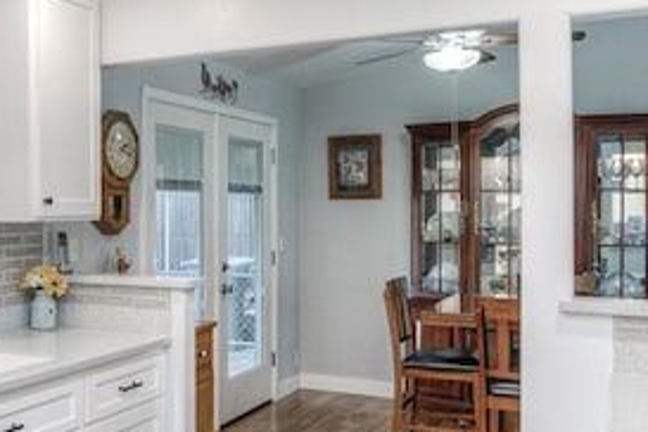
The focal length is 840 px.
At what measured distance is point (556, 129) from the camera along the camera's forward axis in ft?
9.75

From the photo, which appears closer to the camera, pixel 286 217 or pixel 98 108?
pixel 98 108

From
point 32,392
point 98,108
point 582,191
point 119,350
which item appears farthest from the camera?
point 582,191

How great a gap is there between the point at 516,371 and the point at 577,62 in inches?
91.6

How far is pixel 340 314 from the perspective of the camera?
6.45 m

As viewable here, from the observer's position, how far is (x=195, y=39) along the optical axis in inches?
135

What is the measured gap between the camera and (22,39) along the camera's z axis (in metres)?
3.12

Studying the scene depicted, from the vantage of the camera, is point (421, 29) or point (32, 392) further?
point (421, 29)

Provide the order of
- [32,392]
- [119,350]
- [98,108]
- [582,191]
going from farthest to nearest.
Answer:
[582,191] → [98,108] → [119,350] → [32,392]

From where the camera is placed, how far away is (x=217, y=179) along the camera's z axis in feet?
17.1

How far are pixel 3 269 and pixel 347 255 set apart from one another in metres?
3.45

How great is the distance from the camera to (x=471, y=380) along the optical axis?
14.5 ft

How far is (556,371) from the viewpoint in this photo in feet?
9.71

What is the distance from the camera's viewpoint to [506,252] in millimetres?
5749

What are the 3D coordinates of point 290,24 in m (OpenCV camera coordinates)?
(-0.14, -0.73, 3.30)

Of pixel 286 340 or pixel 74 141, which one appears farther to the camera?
pixel 286 340

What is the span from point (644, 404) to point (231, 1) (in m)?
2.08

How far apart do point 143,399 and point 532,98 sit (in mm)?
1747

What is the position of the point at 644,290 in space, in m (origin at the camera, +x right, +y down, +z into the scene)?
(1.79, 0.44, 5.30)

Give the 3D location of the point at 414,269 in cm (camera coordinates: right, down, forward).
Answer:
(60, 38, 614)

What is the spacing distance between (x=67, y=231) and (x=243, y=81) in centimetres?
224

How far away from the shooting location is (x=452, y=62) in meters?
4.87

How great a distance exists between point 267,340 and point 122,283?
265 centimetres
